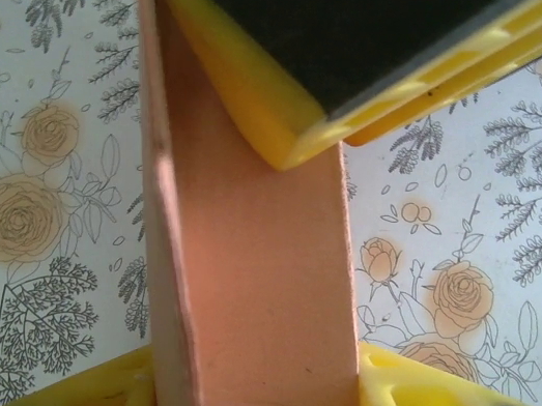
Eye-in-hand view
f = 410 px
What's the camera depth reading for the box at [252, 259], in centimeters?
7.0 centimetres
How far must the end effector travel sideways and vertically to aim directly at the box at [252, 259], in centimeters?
left by 0.2 centimetres, then up by 3.5 centimetres
